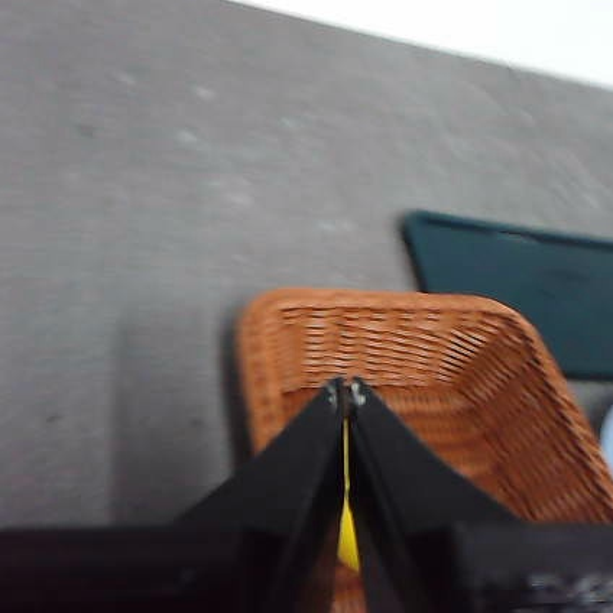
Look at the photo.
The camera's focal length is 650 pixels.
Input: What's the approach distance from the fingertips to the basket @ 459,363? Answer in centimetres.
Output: 26.7 centimetres in the pointing direction.
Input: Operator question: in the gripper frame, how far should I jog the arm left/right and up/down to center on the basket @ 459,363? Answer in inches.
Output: Move 2.9 inches to the right and 5.5 inches down.
